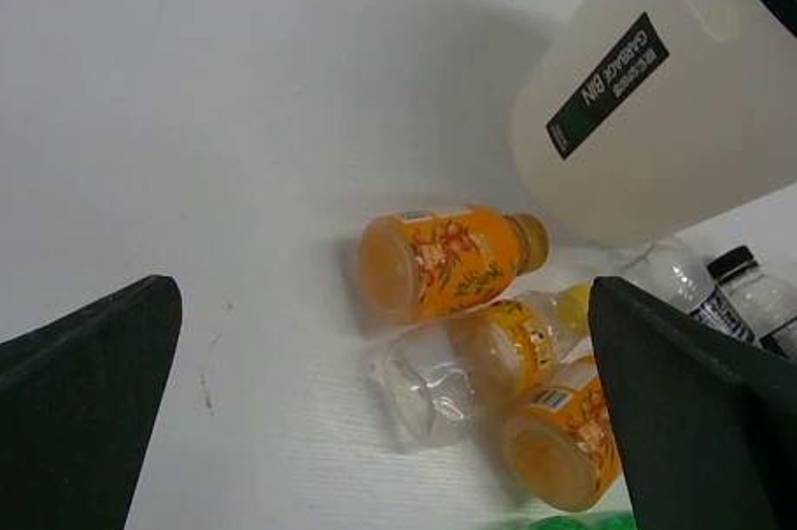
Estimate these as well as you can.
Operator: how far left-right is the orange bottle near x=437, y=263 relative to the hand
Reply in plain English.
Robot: 2.1 cm to the right, approximately.
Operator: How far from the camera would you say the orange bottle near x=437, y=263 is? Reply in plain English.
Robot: The orange bottle near x=437, y=263 sits about 36.8 cm away.
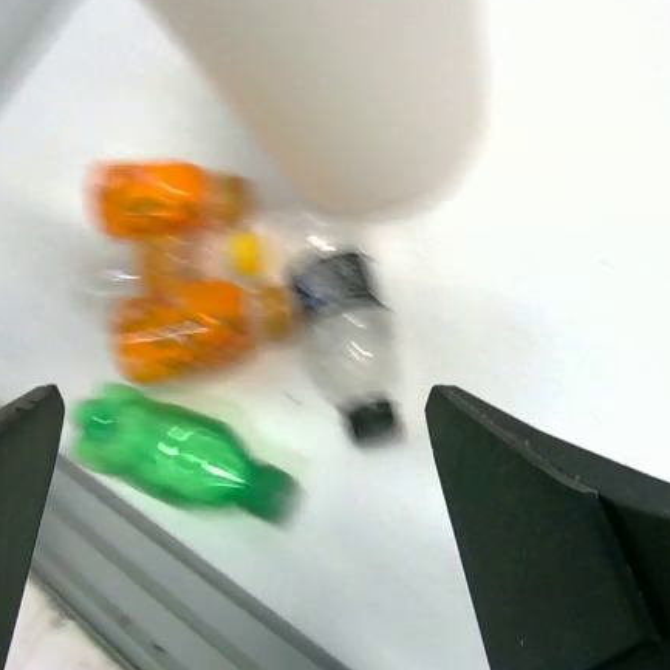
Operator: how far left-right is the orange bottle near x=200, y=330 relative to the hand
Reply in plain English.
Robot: 2.8 cm to the left, approximately.
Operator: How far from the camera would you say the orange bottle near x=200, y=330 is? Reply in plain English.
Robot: The orange bottle near x=200, y=330 sits about 38.7 cm away.
